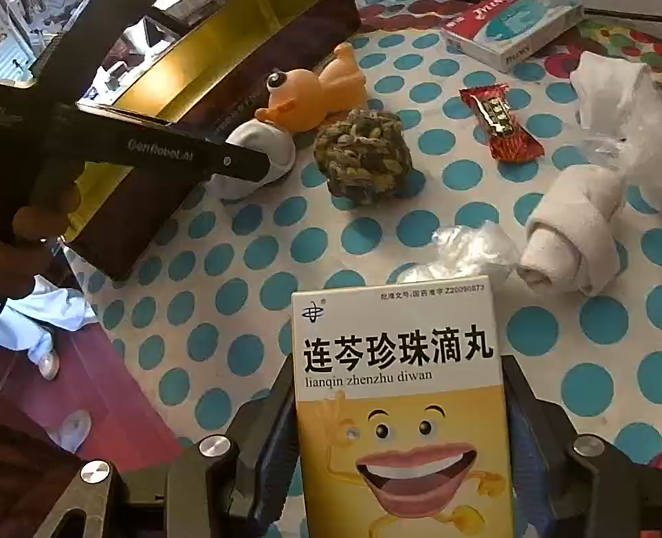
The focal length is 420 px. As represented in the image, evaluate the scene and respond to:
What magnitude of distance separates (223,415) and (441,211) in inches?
6.39

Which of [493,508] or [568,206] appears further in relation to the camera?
[568,206]

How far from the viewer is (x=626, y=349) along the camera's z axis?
15.0 cm

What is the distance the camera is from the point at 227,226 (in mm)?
284

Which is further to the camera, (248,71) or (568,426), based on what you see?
(248,71)

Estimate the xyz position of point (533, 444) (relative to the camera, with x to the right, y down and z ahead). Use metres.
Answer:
(0.040, 0.036, 0.074)

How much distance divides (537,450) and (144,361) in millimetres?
244

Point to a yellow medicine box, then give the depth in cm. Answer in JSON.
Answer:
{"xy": [402, 444], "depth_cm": 8.9}

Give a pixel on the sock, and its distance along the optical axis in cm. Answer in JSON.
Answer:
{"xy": [279, 164], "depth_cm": 26.9}

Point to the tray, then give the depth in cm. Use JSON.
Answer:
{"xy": [237, 45], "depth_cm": 43.5}

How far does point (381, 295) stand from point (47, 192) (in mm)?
175

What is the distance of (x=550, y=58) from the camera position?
25.9cm

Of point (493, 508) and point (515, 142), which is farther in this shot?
point (515, 142)

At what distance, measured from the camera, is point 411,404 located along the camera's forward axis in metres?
0.09

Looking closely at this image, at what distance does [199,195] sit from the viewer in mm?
315

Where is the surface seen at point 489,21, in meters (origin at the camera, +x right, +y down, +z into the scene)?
(0.117, -0.193, 0.271)

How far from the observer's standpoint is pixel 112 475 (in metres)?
0.07

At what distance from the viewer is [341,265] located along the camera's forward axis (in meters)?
0.23

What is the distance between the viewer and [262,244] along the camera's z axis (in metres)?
0.26

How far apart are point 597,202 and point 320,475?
157 mm
